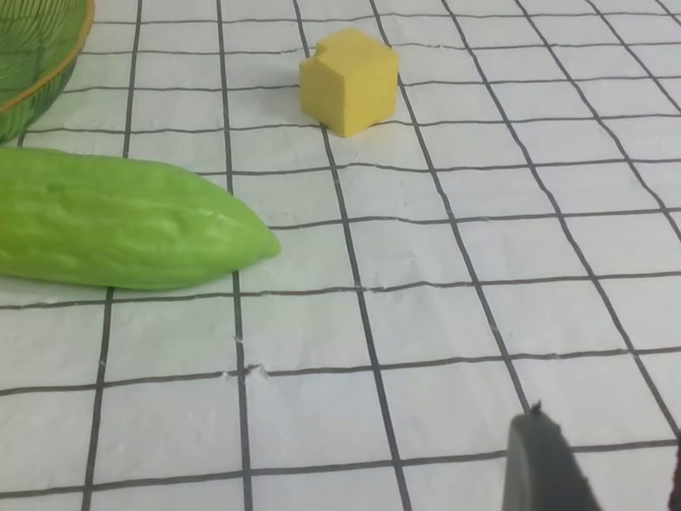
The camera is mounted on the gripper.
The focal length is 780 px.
what depth is pixel (303, 72) at
Use centimeters. 38.9 cm
For this image, is the cucumber located at (92, 218) less than 60 cm away from the camera? (yes/no) Yes
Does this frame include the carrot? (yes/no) No
How far away does pixel (407, 94) sit from the point where this was shot in centimeters? 42.5 cm
